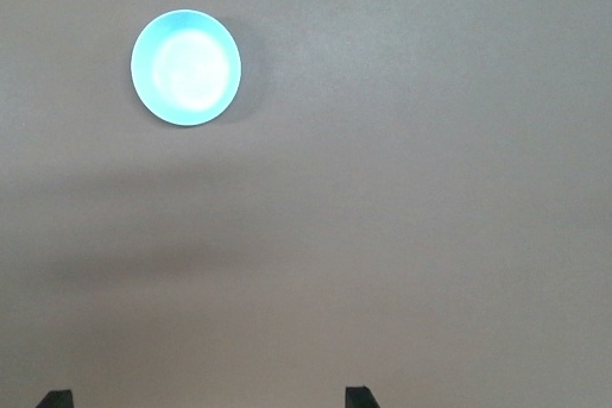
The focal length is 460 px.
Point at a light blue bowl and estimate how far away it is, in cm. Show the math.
Location: (185, 58)
Endpoints: (160, 16), (211, 118)
Span in the image = √((211 − 160)² + (118 − 16)²) = 114 px
Physical span ≈ 12.5 cm
Distance = focal length × physical span / span in the image = 460 × 12.5 / 114 = 50.4 cm
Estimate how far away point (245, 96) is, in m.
0.545
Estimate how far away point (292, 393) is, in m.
0.633
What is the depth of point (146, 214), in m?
0.580
